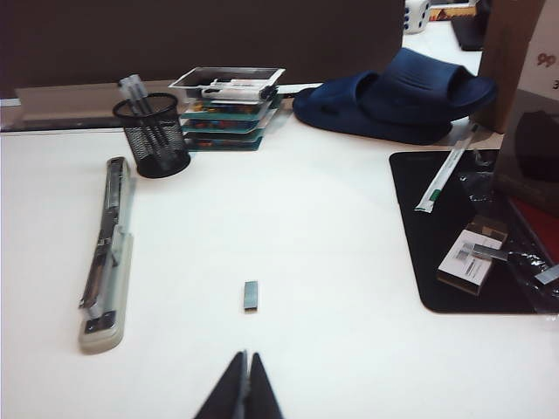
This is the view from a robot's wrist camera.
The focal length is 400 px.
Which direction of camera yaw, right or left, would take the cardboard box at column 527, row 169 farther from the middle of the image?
left

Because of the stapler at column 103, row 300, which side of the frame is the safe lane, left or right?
right

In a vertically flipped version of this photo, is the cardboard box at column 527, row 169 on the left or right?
right

